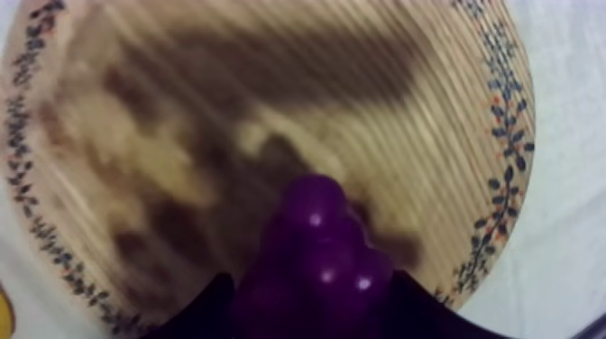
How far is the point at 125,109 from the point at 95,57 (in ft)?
0.122

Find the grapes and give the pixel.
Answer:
(316, 266)

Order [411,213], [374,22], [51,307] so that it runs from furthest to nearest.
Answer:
[51,307] → [411,213] → [374,22]

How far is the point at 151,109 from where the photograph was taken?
0.172 meters

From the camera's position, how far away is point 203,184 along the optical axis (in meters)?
0.183

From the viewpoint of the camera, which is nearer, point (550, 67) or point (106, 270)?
point (550, 67)

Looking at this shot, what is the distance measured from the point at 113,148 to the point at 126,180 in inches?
0.81

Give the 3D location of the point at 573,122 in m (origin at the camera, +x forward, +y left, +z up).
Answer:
(0.166, -0.166, 0.031)

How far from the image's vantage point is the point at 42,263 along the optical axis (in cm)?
20.7

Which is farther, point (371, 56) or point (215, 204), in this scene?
point (215, 204)

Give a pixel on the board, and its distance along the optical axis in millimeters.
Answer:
(433, 135), 168 millimeters

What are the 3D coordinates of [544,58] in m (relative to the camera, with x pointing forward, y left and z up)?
(0.156, -0.137, 0.065)

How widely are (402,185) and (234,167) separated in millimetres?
88

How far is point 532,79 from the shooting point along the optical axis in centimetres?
15.9

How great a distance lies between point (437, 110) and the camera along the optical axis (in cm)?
16.4

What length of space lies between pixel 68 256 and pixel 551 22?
346 mm

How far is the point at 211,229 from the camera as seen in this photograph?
190mm

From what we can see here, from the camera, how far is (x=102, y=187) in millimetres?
187

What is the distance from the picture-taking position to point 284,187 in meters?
0.180
